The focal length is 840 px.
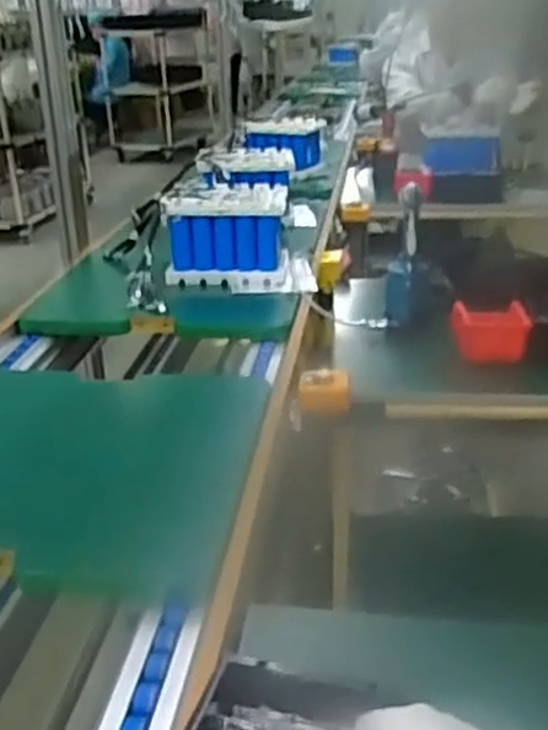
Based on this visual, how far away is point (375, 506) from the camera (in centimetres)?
237.5

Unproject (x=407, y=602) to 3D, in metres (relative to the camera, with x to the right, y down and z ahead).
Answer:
(0.284, 0.506, 1.742)

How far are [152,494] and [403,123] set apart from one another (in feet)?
6.053

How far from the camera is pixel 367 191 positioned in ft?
9.449

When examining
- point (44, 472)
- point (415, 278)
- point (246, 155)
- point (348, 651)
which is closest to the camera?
point (348, 651)

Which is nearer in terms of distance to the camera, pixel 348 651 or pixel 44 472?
pixel 348 651

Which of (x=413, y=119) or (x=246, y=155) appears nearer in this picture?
(x=246, y=155)

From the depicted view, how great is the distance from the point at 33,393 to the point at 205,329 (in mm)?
445

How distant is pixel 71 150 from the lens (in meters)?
1.765

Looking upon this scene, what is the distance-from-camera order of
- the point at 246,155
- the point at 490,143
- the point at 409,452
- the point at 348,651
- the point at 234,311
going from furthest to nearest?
the point at 490,143 → the point at 409,452 → the point at 246,155 → the point at 234,311 → the point at 348,651

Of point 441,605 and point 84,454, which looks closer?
point 84,454

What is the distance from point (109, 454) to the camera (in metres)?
1.369

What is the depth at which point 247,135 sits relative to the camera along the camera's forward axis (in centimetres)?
245.1

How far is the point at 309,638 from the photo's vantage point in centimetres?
86.0

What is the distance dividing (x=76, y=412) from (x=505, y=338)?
703mm

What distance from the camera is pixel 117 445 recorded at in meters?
1.376

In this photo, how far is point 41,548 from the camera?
1288 mm

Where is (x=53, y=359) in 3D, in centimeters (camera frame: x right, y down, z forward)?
(-37.8, -0.8, 144.4)

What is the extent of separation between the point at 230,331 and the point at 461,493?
3.125 feet

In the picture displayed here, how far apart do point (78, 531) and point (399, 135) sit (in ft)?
6.352

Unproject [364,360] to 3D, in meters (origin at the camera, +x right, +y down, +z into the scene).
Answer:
(0.165, -0.007, 1.529)

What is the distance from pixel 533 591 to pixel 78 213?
1.241 metres

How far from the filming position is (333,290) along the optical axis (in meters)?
1.735
